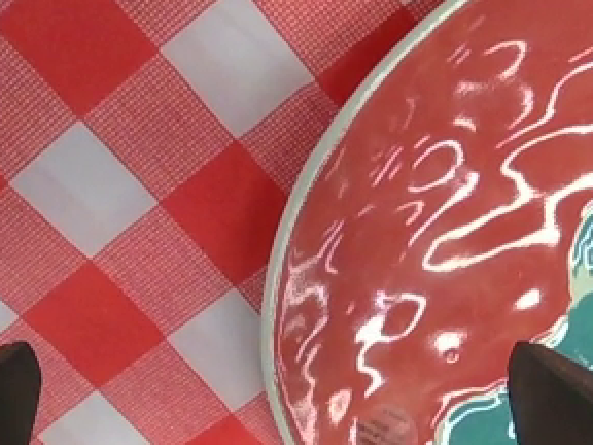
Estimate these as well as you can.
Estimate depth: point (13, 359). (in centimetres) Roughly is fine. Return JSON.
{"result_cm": 14}
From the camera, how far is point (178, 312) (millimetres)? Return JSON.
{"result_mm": 240}
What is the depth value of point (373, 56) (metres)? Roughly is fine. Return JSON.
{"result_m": 0.21}
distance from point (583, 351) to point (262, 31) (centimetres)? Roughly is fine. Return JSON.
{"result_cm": 13}
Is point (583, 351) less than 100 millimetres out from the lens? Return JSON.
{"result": false}
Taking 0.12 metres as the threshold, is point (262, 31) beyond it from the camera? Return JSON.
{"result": true}
